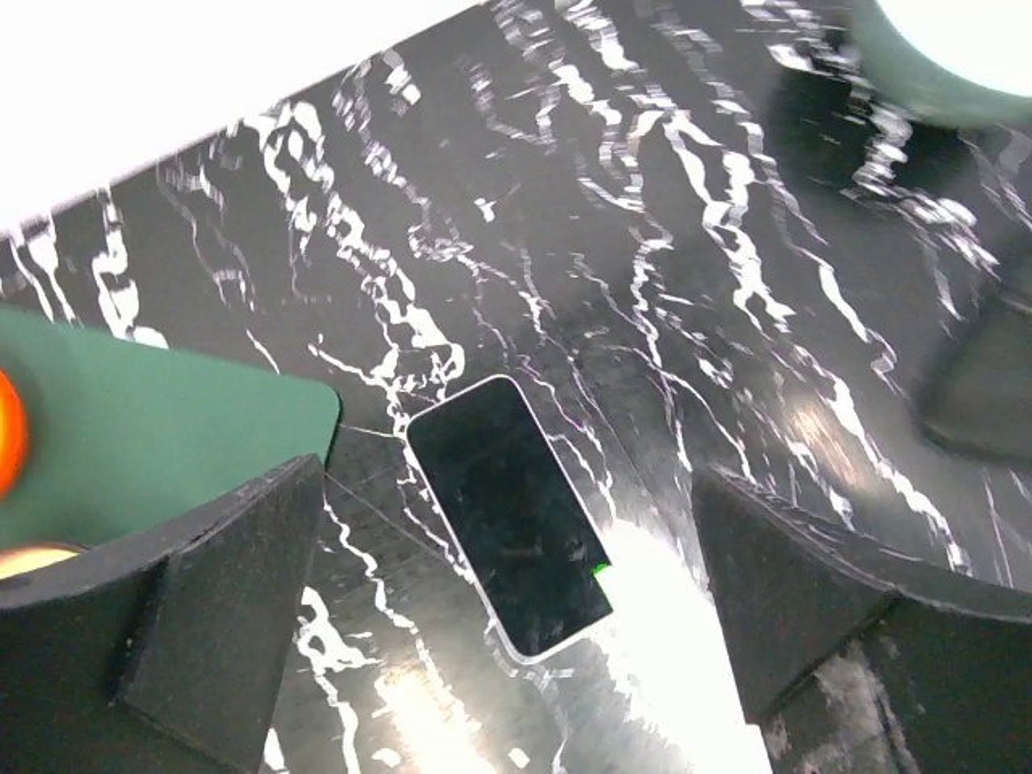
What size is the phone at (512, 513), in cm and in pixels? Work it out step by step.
Physical size: about 14.5 cm
Endpoints: (454, 396), (574, 635)
Size in the image = sqrt((574 - 454)^2 + (635 - 396)^2) = 267 px
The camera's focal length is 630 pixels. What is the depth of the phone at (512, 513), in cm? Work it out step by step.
Distance from the camera = focal length * physical size / size in the image = 630 * 14.5 / 267 = 34.2 cm
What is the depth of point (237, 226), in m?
0.382
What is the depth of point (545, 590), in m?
0.337
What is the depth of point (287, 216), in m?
0.384
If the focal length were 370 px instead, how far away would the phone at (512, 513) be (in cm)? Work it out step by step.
Distance from the camera = focal length * physical size / size in the image = 370 * 14.5 / 267 = 20.1 cm
